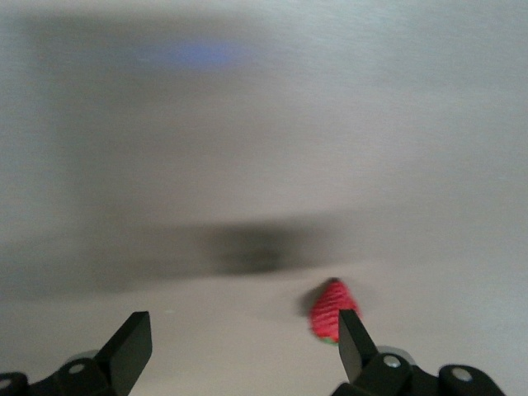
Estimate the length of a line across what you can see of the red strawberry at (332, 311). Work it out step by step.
Real span ≈ 3.3 cm
Endpoints: (314, 332), (349, 293)
Span in pixels = √((349 − 314)² + (332 − 293)²) = 52 px
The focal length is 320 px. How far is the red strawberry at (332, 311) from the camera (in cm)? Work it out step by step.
Depth = focal length × real span ÷ span in pixels = 320 × 3.3 ÷ 52 = 20.3 cm
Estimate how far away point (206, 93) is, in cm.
14.1
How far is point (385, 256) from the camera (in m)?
0.200
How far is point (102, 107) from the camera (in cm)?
13.9
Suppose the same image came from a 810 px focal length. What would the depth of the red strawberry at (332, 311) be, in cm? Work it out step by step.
Depth = focal length × real span ÷ span in pixels = 810 × 3.3 ÷ 52 = 51.4 cm
